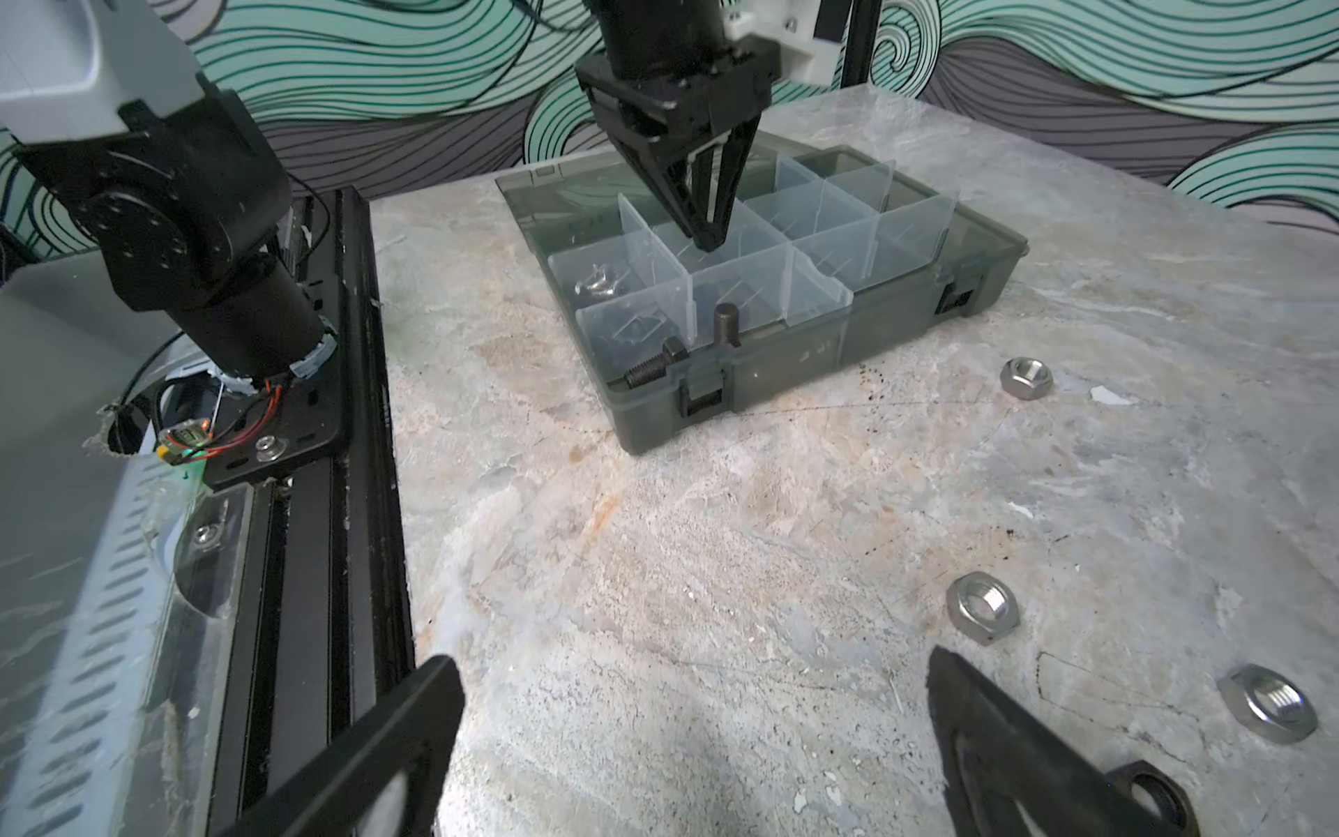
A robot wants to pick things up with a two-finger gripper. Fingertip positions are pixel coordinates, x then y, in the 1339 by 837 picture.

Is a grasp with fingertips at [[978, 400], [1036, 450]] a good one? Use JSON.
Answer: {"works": false, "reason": "misses"}

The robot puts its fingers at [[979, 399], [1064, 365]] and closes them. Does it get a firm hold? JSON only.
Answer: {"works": true}

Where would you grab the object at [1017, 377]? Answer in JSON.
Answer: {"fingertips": [[985, 365], [1068, 402]]}

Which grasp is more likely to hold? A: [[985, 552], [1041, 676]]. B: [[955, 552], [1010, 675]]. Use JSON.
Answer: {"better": "B", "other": "slips"}

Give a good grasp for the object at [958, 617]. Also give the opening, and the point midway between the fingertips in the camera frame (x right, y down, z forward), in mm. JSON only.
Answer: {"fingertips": [[953, 547], [1012, 684]], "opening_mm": 56, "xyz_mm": [128, 81, 206]}

